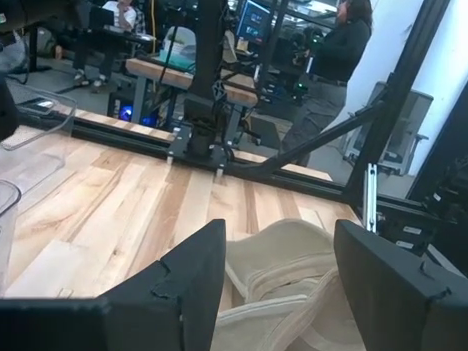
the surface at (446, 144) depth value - 248.0 cm
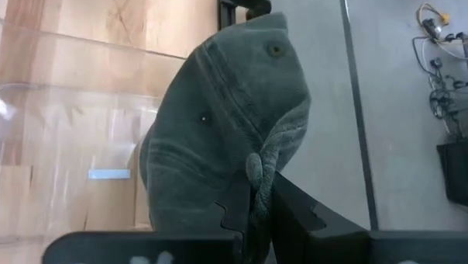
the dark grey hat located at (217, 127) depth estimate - 11.6 cm
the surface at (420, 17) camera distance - 238.8 cm
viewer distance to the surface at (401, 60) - 208.4 cm
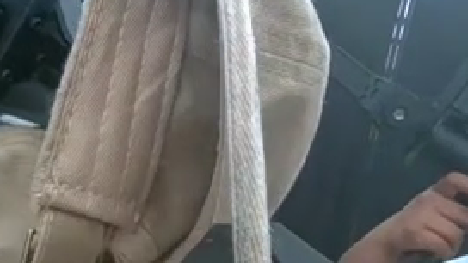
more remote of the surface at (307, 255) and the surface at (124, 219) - The surface at (124, 219)
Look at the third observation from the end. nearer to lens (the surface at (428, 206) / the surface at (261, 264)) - The surface at (261, 264)
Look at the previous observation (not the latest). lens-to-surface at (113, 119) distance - 26.8 cm
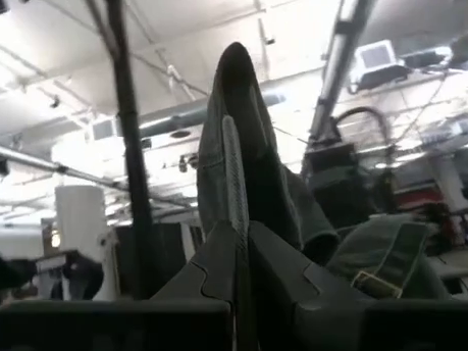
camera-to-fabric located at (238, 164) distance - 11.3 cm
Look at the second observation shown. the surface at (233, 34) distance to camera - 12.9 cm
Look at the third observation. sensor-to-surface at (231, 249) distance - 9.1 cm
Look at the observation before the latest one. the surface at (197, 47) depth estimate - 14.1 cm
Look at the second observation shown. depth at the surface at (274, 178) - 9.3 cm
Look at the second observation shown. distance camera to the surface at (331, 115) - 160.7 cm
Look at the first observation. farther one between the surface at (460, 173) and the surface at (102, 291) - The surface at (460, 173)
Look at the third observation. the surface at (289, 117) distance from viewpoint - 13.6 cm
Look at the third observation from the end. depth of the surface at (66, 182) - 23.7 cm
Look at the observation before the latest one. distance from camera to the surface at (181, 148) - 14.4 cm
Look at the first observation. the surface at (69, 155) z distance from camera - 60.2 cm
